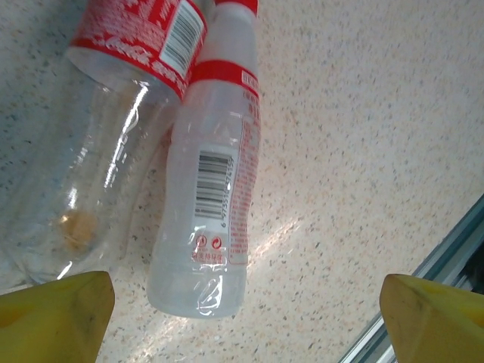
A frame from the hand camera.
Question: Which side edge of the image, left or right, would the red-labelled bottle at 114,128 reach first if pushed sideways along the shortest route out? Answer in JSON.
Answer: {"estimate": "left"}

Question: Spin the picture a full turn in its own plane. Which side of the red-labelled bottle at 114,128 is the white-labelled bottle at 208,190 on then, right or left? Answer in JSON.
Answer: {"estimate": "right"}

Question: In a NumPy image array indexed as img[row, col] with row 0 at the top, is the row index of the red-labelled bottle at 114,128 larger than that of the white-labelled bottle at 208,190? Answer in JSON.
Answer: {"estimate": "no"}

